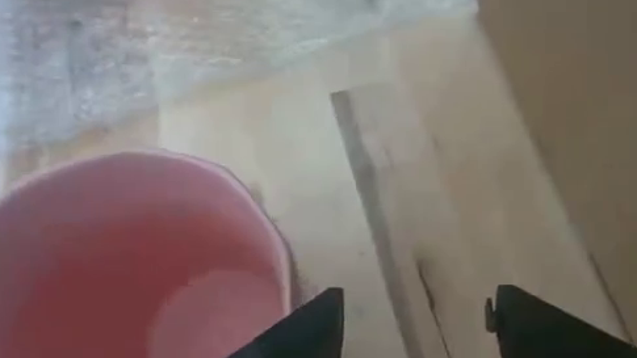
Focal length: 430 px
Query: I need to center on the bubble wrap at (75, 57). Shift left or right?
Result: It's left for the bubble wrap.
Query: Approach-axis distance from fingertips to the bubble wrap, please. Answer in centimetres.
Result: 15.6 centimetres ahead.
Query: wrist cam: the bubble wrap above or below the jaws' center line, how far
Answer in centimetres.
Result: Nudge it 6.3 centimetres up.
